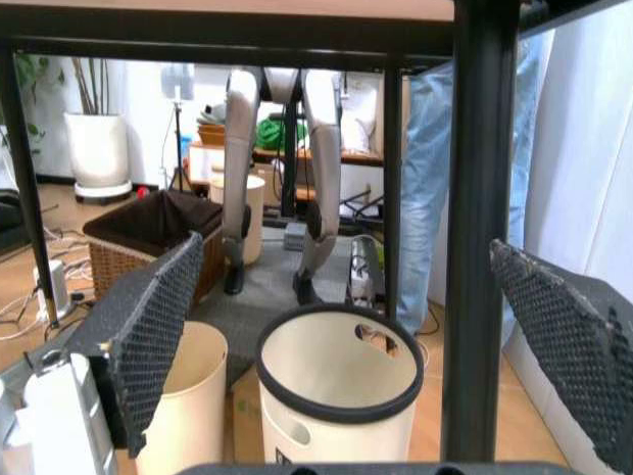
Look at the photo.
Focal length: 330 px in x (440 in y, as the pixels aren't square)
I'm wondering how far the point at <201, 95> is from the point at <541, 208>.
a. 388.8 centimetres
b. 236.4 centimetres
c. 143.7 centimetres
b
Which of the point at <201, 95> and the point at <426, 173> is at the greater distance from the camera?
a. the point at <426, 173>
b. the point at <201, 95>
b
what is distance between the point at <25, 240> and the point at <402, 412>
a. 220.0 centimetres
b. 28.9 centimetres
c. 56.8 centimetres
d. 111.8 centimetres
a
Verify: the point at <57, 251> has smaller depth from the camera than the point at <402, 412>.
a. Yes
b. No
b
Say the depth of the point at <435, 174>.
a. 197.3 centimetres
b. 113.8 centimetres
b
Find the depth of the point at <541, 208>.
a. 111.3 centimetres
b. 62.1 centimetres
a
